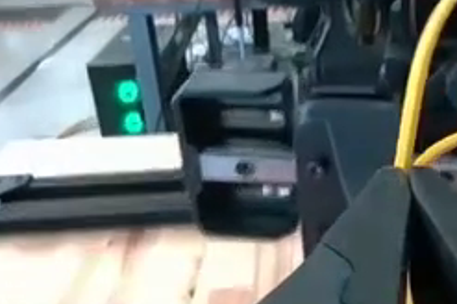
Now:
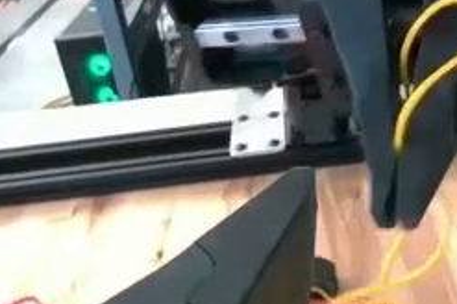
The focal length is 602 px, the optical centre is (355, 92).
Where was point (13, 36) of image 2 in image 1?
[45, 56]
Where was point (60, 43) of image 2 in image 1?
[91, 68]
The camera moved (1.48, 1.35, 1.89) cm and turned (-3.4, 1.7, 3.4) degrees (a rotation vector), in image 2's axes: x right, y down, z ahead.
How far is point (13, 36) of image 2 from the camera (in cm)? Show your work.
Same point in image 1: (45, 56)
Lens distortion: small
Without the rotation = (45, 56) rotated by (3.4, -1.7, -3.4) degrees = (18, 39)
Disparity in x = 18 - 13 = 5 px, too small to triangulate
Estimated depth ~ 344.4 cm
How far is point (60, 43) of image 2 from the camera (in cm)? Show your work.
Same point in image 1: (91, 68)
Lens distortion: small
Without the rotation = (91, 68) rotated by (3.4, -1.7, -3.4) degrees = (66, 48)
Disparity in x = 66 - 60 = 6 px, too small to triangulate
Estimated depth ~ 191.4 cm
